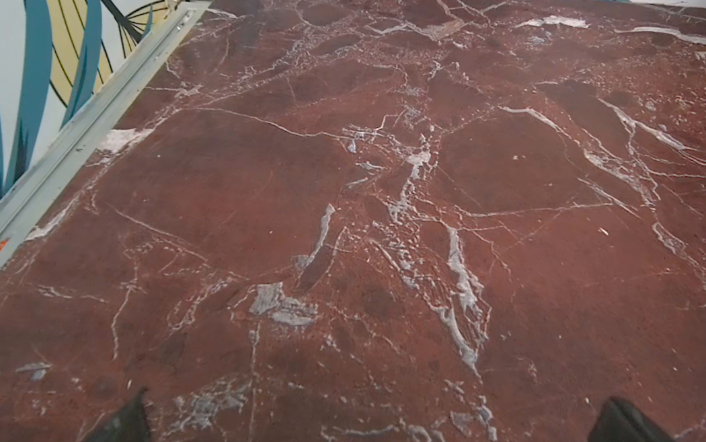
Q1. What's the distance to the point at (224, 136) from the camera position, in cm?
A1. Around 27.9 centimetres

Q2. What's the range from the camera to the point at (68, 398), in cm?
A2. Around 19.7 centimetres

Q3. depth check: the point at (511, 72) vs the point at (17, 412), which is farther
A3. The point at (511, 72)

Q4. Check whether the distance from the camera to the point at (293, 88) exceeds 60 centimetres. (Y/N)
A4. N

Q5. camera to the point at (612, 73) distance pls
[cm]
A5. Around 29.5 centimetres

